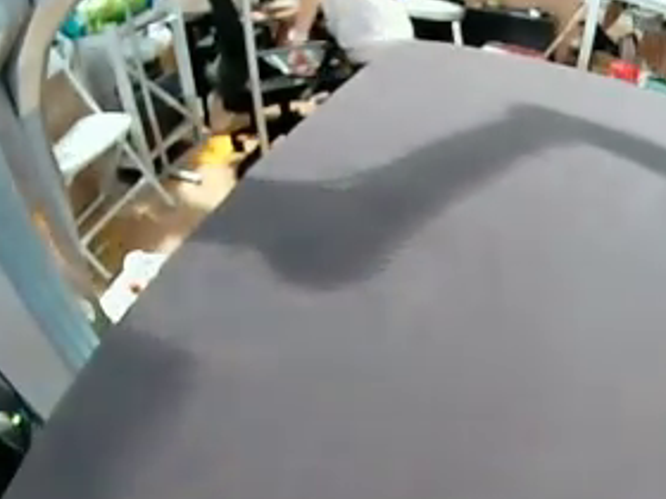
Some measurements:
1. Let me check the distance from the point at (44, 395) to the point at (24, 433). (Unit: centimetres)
Approximately 27.1 centimetres.
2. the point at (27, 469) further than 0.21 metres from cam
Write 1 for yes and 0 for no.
1
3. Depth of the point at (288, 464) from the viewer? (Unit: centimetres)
32.4 centimetres or so.
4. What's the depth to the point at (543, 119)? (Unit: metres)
0.686 metres.
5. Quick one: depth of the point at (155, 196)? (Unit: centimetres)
I'd estimate 203.6 centimetres.
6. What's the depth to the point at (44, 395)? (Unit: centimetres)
71.1 centimetres.
